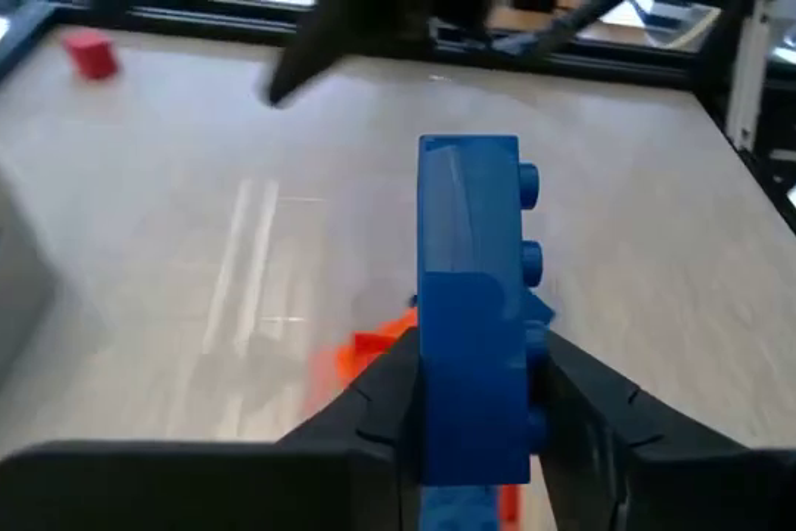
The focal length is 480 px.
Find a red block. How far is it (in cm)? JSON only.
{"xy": [87, 44], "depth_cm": 41.9}
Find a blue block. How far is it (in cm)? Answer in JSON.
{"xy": [478, 264], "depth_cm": 8.9}
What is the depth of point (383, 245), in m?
0.361
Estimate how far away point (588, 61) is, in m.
0.557
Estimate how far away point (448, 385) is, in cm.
8.5
